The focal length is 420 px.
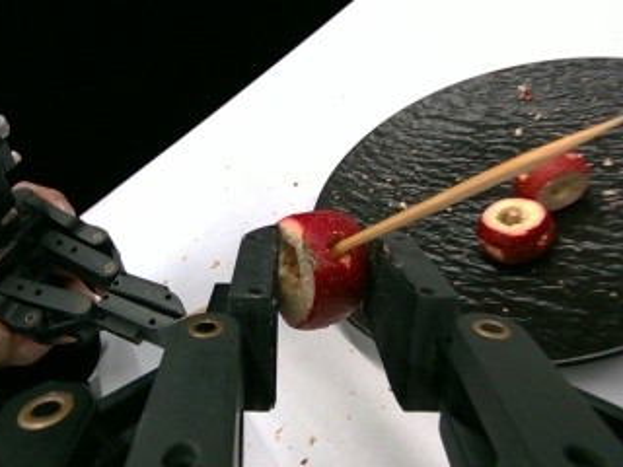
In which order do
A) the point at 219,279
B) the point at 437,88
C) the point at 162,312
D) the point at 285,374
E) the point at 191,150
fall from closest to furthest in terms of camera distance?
the point at 162,312
the point at 285,374
the point at 219,279
the point at 437,88
the point at 191,150

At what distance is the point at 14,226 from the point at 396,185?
8.44 inches

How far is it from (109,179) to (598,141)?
0.757m

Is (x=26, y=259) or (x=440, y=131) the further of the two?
(x=440, y=131)

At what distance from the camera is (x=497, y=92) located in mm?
276

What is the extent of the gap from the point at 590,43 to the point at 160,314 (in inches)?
12.77

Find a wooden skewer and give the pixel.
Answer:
(479,181)

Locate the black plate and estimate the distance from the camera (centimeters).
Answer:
(618,292), 16.6 centimeters

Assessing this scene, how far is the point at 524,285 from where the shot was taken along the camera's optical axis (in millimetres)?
189

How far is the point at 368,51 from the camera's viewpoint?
1.486ft

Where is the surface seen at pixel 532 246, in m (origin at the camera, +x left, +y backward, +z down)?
(-0.096, -0.188, 0.006)

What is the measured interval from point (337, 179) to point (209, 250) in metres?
0.124

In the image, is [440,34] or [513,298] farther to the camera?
[440,34]

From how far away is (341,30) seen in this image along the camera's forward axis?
20.80 inches

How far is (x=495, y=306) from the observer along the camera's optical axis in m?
0.186

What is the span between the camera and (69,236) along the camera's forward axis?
21.0 cm

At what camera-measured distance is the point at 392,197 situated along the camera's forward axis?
26.6 cm

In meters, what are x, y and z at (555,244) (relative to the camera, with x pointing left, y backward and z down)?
(-0.111, -0.197, 0.005)

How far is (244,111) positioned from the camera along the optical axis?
1.634ft
